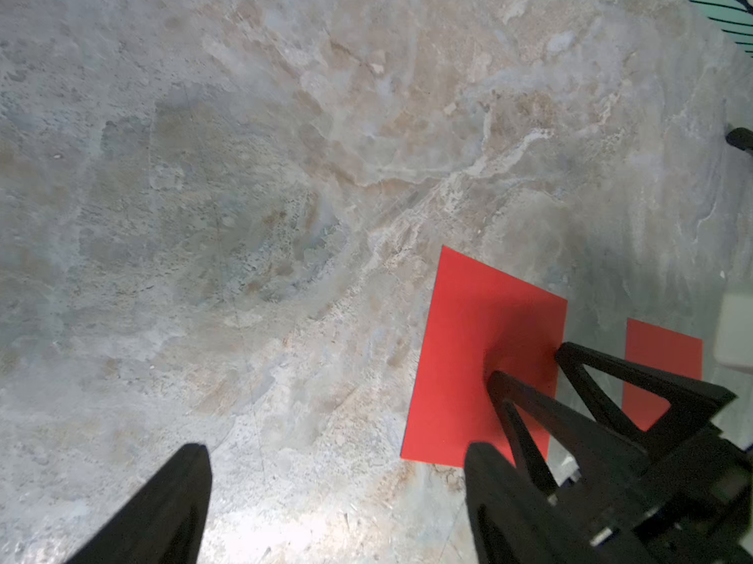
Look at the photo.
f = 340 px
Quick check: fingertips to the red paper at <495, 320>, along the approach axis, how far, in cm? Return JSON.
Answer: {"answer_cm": 12.7}
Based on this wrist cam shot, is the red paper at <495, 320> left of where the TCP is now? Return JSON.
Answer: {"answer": false}
